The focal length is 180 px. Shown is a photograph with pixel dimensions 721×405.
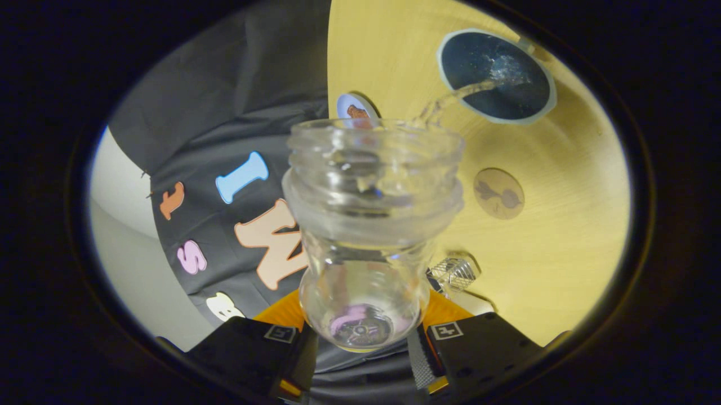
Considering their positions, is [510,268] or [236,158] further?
[236,158]

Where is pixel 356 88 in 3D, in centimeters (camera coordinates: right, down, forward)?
(-2.1, -31.9, 33.5)

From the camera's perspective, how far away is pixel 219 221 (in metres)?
0.693

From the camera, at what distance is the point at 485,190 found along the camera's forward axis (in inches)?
9.55

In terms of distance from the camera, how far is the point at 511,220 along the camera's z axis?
0.219m

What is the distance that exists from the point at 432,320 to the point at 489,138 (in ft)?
0.764

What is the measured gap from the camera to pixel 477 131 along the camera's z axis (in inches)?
7.39

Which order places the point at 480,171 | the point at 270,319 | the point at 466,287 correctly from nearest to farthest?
the point at 270,319
the point at 480,171
the point at 466,287

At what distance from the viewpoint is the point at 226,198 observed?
2.324ft

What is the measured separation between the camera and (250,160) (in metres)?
0.733

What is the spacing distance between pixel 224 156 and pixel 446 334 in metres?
1.081

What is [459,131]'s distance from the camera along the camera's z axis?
215 millimetres

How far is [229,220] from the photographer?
2.295ft

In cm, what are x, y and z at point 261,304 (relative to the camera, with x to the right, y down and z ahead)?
(-49.5, 51.9, 66.3)

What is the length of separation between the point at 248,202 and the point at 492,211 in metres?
0.873

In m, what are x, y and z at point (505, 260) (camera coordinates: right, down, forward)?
(0.272, 0.113, 0.270)

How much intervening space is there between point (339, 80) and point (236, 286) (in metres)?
1.030

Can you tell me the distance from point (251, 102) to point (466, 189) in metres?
1.028

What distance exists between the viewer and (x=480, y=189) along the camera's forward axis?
252mm

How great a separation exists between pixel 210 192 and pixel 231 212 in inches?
8.20

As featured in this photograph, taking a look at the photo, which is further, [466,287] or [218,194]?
[218,194]

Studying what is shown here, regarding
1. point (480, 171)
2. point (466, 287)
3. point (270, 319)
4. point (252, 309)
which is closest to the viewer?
point (270, 319)

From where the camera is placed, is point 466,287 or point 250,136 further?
point 250,136
